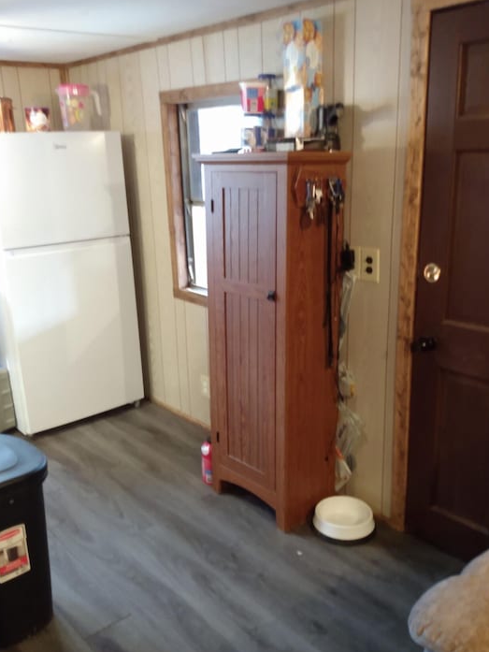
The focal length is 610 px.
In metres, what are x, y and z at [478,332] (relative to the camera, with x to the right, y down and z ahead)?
(0.83, 0.02, 2.17)

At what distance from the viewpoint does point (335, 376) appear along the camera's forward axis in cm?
262

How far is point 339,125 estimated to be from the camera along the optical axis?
250cm

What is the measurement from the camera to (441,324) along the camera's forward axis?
227cm

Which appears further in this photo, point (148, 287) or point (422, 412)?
point (148, 287)

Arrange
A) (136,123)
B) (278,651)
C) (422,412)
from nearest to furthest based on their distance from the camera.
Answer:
(278,651) < (422,412) < (136,123)

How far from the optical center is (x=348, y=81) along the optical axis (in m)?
2.42

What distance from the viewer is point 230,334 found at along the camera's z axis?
2.66 metres

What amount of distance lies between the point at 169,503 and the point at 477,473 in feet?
4.60

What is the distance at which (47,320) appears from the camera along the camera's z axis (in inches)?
136

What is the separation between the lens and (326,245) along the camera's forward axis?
2.42 meters

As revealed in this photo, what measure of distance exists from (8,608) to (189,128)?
2527mm

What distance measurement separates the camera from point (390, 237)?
240cm

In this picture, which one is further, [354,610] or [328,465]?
[328,465]

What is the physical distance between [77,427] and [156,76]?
208 cm

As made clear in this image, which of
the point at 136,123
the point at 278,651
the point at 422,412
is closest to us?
the point at 278,651

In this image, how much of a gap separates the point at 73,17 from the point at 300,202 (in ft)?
4.45

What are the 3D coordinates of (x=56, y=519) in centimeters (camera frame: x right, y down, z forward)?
(-86, 89, 277)

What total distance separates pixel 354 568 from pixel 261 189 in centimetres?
153

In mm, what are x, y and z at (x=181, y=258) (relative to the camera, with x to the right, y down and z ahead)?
(-365, -391, 3560)

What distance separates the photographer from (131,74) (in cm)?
352

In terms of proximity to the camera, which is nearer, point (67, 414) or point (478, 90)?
point (478, 90)

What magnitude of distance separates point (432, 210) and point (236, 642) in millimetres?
1660
